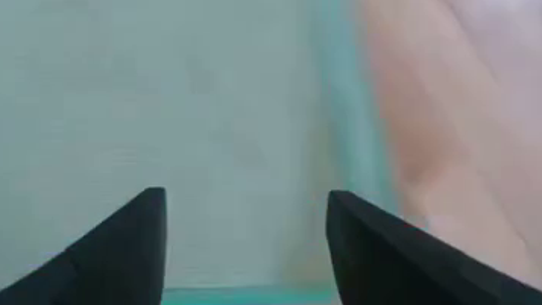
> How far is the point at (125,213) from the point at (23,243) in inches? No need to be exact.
Around 4 inches, point to point.
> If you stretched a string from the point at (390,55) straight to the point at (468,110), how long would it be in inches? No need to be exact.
Around 2 inches.
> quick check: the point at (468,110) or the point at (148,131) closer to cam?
Going with the point at (148,131).
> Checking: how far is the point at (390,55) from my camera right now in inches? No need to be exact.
10 inches, roughly.
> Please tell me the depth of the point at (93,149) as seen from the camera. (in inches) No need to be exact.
About 7 inches.
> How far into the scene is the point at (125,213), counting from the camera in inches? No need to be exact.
3 inches.
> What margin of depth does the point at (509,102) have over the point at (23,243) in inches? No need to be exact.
About 5 inches further away.
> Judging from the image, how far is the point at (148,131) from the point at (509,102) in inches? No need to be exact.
Around 8 inches, point to point.
